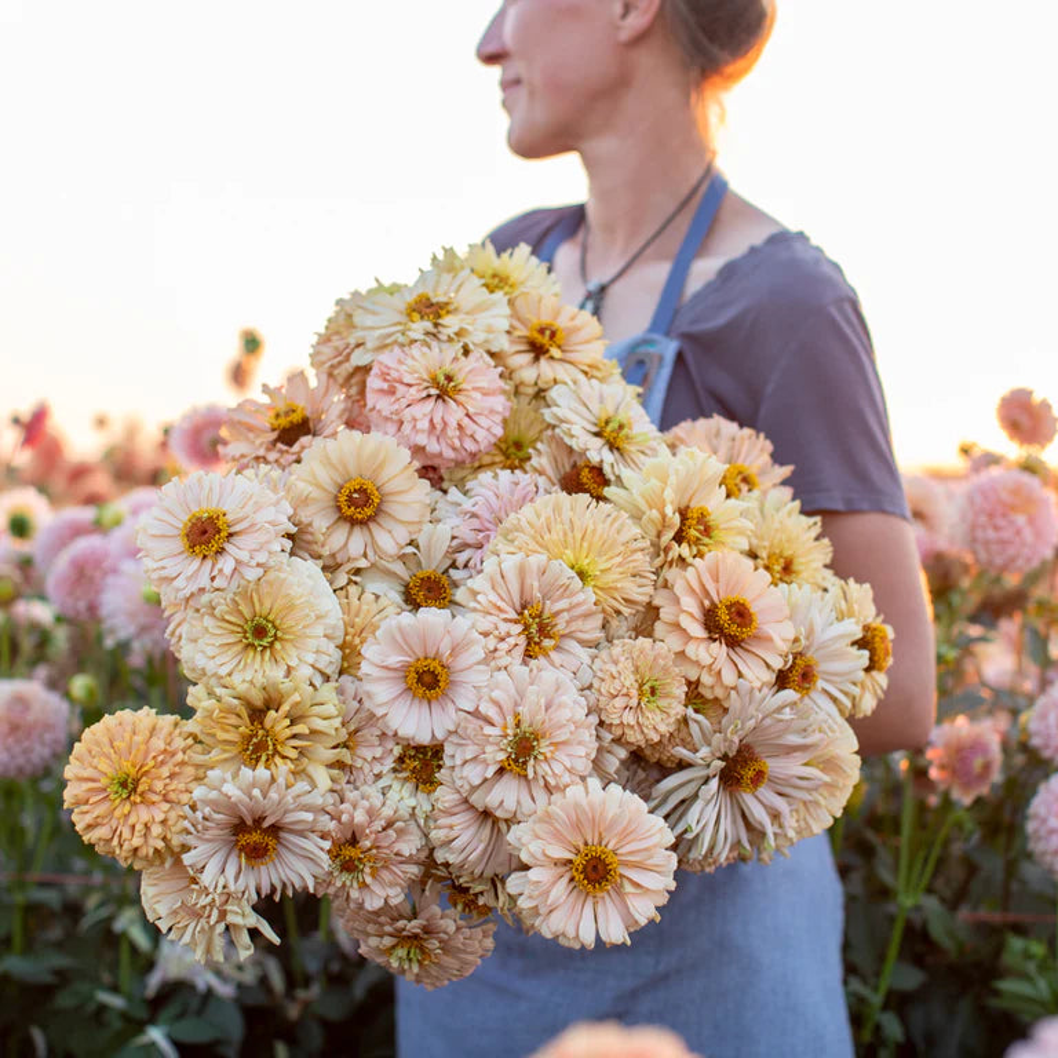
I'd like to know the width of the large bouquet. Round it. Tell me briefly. roughly 45 centimeters
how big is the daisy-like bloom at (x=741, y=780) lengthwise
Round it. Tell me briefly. Best guess, 12 centimeters.
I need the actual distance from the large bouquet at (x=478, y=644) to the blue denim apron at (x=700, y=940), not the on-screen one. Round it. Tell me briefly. Looks like 43 centimeters.
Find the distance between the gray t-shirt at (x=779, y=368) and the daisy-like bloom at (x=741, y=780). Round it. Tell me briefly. Looks like 43 centimeters.
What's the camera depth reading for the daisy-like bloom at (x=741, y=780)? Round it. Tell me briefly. About 92 centimeters from the camera.
